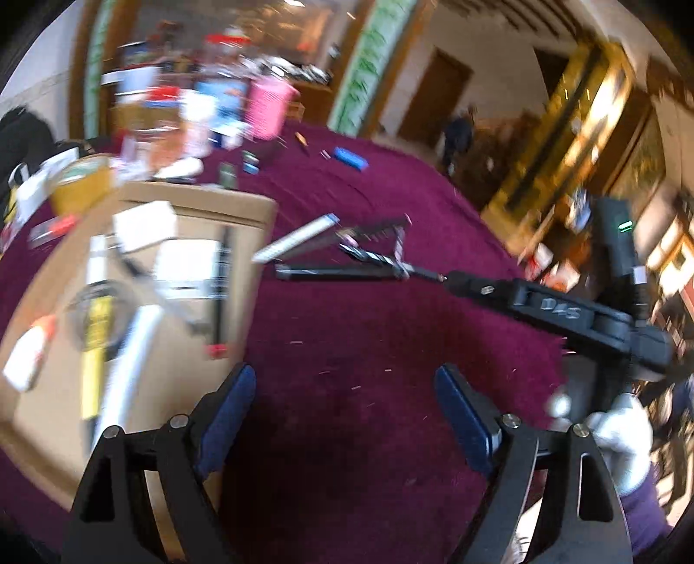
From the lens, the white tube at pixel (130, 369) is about 5.0 inches away.
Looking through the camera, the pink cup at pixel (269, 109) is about 17.3 inches away.
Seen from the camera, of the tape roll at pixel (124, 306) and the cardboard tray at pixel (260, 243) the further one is the cardboard tray.
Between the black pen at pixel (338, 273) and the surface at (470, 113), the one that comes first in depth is the black pen at pixel (338, 273).
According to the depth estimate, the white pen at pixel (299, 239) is 11.7 inches from the camera.
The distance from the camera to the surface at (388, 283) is 11.9 inches.
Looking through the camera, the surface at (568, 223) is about 70.0 inches away.
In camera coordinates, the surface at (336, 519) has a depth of 5.1 inches.
